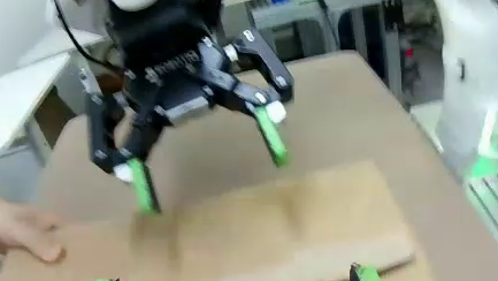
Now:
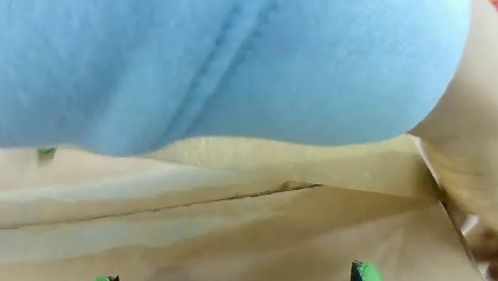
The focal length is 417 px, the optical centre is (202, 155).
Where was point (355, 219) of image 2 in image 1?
out of view
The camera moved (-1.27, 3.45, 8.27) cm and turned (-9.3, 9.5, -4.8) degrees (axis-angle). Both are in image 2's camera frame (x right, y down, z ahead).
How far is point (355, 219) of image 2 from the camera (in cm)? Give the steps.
Match in image 1: out of view, so can't triangulate
Estimated depth ≈ 17.1 cm
